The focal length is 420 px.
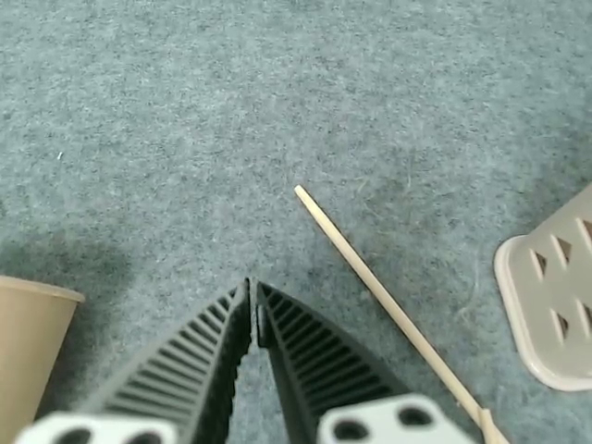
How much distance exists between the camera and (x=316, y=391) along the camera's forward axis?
86mm

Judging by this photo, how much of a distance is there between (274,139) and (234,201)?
3.8 centimetres

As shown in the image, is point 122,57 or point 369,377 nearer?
point 369,377

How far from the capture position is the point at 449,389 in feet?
0.568

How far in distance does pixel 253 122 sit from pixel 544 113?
0.494ft

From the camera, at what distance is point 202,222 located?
194mm

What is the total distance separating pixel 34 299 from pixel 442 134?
192 mm

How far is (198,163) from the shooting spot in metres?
0.202

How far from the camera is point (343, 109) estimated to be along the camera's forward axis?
0.706 feet

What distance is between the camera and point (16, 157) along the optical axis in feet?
0.658

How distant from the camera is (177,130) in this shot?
0.679 feet

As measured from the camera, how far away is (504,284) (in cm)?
18.5

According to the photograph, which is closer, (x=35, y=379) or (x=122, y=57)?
(x=35, y=379)

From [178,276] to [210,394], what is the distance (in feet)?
0.351

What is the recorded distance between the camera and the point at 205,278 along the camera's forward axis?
0.612 feet

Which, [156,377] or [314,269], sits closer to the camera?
[156,377]

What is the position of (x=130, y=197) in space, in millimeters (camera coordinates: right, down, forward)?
(-73, -10, 196)

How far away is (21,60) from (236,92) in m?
0.113

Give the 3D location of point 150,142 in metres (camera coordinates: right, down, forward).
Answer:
(-0.067, -0.037, 0.204)

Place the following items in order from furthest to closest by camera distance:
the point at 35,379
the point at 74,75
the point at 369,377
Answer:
the point at 74,75 → the point at 35,379 → the point at 369,377

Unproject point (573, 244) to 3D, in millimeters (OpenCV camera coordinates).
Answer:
(99, 9, 146)

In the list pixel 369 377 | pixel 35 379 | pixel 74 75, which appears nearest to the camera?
pixel 369 377

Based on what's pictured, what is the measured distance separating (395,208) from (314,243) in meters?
0.043
